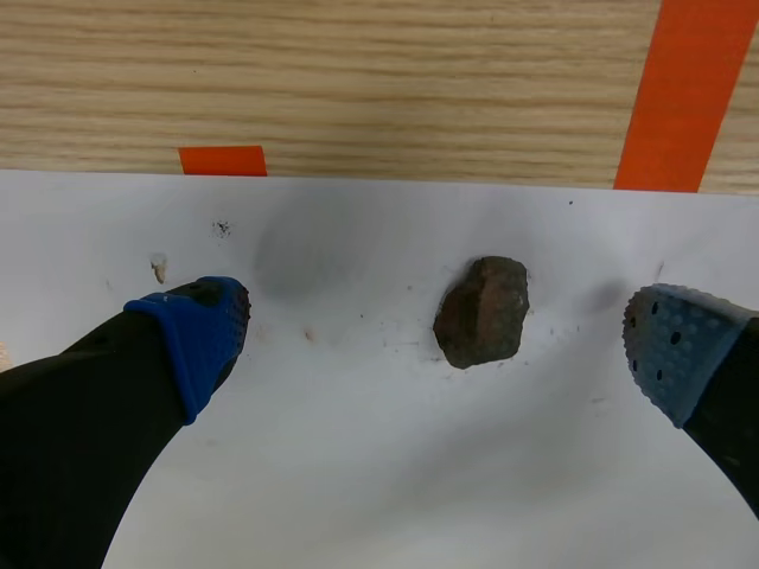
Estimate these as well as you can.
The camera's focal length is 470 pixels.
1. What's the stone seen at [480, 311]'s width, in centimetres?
2.1 centimetres
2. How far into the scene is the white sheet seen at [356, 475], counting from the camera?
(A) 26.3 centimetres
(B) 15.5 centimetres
B
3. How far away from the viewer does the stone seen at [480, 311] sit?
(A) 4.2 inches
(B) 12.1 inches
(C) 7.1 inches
A
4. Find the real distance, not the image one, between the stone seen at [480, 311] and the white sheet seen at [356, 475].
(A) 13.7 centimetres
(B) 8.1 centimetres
B
